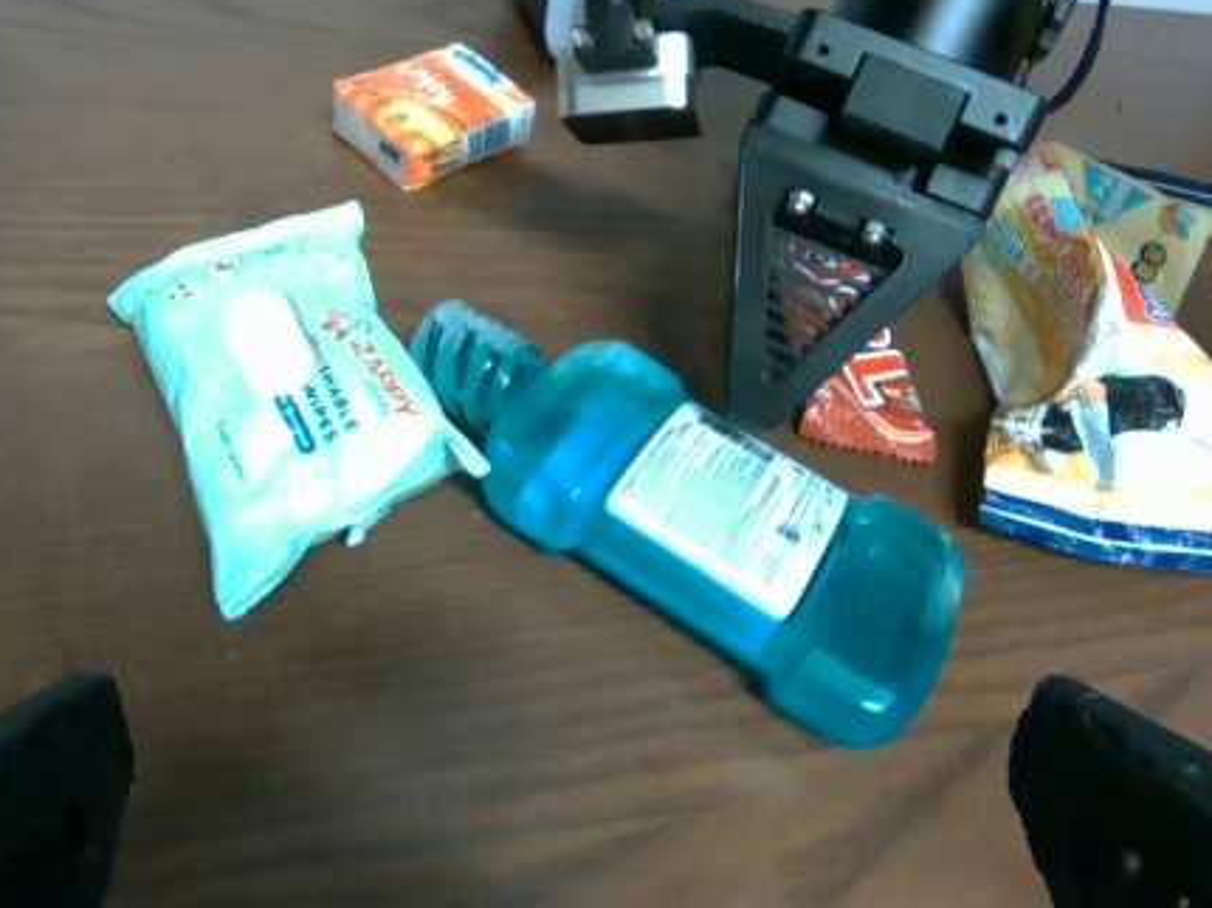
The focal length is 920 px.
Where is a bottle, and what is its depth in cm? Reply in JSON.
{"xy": [804, 573], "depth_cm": 24.5}
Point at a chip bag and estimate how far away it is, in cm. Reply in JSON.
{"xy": [1151, 469], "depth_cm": 30.7}
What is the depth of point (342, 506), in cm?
24.4
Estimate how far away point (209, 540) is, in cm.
25.5
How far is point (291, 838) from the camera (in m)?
0.21
